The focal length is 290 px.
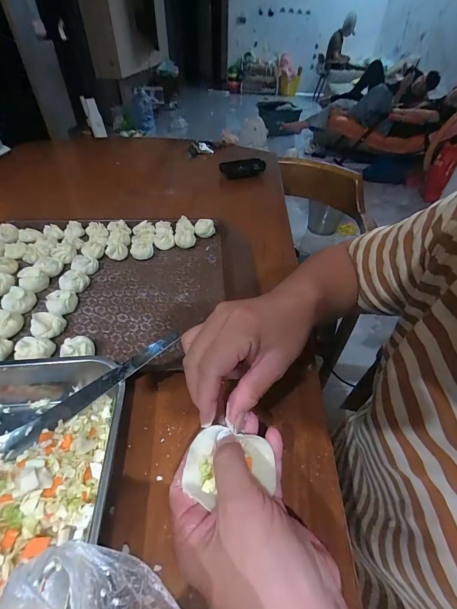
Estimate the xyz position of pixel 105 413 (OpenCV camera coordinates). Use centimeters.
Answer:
(-10.8, 9.6, 25.2)

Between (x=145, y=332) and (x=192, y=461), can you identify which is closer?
(x=192, y=461)

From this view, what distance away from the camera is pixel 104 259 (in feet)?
1.387

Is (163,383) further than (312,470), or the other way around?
(163,383)

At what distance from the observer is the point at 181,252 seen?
0.443m

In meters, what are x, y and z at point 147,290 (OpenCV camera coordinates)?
(-0.107, -0.018, 0.376)

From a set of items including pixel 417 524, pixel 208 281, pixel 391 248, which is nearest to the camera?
pixel 417 524

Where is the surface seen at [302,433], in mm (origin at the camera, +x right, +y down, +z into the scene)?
(66, 115, 255)

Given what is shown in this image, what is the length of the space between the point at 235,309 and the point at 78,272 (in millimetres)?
268

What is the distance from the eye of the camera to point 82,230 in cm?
46.8

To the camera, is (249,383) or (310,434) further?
(310,434)

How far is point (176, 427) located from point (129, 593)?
0.145m

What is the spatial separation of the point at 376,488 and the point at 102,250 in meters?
0.435

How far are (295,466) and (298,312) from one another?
0.128 m

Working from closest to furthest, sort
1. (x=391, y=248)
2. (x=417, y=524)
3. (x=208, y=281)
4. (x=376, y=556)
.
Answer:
(x=417, y=524), (x=376, y=556), (x=391, y=248), (x=208, y=281)

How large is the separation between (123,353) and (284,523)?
0.728 feet

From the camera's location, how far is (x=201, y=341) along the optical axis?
208 millimetres

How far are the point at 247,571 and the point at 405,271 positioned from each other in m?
0.274

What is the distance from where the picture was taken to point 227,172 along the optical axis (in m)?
0.697

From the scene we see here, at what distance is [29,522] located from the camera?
0.631ft

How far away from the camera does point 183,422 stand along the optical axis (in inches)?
10.18

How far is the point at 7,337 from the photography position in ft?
1.015

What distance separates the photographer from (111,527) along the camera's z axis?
0.204 metres
